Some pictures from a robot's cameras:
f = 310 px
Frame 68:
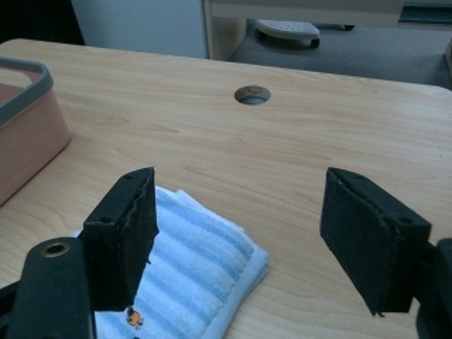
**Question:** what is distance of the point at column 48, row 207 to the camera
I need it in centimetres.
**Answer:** 29.4 cm

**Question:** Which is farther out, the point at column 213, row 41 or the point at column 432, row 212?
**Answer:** The point at column 213, row 41

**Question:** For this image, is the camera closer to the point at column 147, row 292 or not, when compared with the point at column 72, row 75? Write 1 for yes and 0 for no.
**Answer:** 1

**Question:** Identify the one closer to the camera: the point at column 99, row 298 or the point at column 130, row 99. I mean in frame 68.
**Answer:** The point at column 99, row 298

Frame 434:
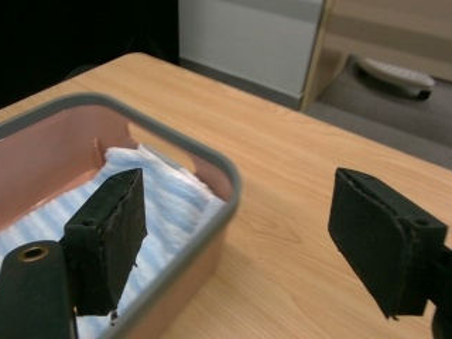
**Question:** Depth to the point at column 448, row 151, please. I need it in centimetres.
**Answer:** 130.8 cm

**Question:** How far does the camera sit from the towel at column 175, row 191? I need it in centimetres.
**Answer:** 22.2 cm

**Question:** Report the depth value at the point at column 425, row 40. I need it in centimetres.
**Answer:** 108.6 cm

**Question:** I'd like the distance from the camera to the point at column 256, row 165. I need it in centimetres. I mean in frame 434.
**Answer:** 34.2 cm

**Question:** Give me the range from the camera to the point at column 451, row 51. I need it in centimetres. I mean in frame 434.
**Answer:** 106.9 cm

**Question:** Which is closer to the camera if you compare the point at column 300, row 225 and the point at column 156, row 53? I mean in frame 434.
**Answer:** The point at column 300, row 225

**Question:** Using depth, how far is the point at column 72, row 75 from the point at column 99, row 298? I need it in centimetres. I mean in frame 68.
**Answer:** 50.8 cm

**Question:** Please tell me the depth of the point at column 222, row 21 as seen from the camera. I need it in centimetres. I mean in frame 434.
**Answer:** 139.8 cm

